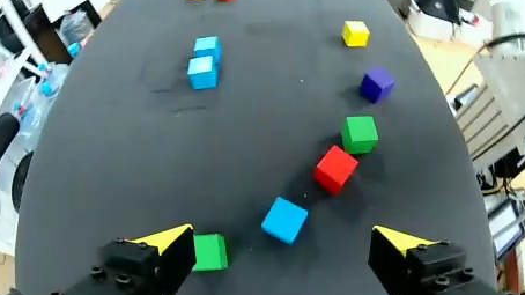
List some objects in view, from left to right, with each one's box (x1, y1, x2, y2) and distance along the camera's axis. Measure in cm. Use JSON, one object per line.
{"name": "blue cube", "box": [187, 56, 219, 90], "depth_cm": 28.4}
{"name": "green cube", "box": [193, 234, 228, 271], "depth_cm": 18.4}
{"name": "blue cube", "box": [194, 36, 222, 65], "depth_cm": 30.8}
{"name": "blue cube", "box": [261, 197, 308, 244], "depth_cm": 19.8}
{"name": "red cube", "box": [313, 146, 358, 196], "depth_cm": 22.1}
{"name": "green cube", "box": [341, 116, 378, 154], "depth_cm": 23.8}
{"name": "yellow cube", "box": [342, 21, 370, 47], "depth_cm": 32.6}
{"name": "purple cube", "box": [360, 67, 394, 103], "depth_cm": 27.4}

